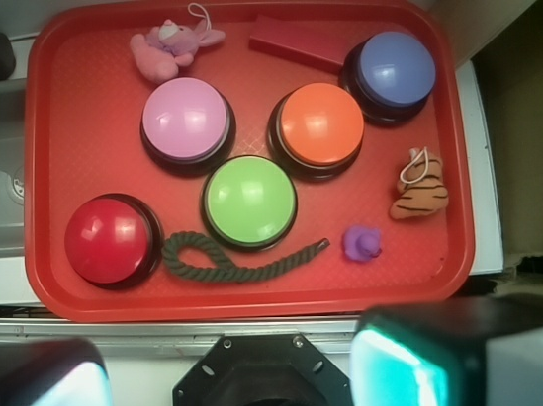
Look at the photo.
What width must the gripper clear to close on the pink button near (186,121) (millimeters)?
74 millimeters

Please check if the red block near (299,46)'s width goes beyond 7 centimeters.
no

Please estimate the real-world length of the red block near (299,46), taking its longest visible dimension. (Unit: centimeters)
8.9 centimeters

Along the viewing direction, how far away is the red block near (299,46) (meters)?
0.291 meters

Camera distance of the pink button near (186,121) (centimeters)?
26.7 centimeters

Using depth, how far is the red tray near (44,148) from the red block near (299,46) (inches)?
9.9 inches

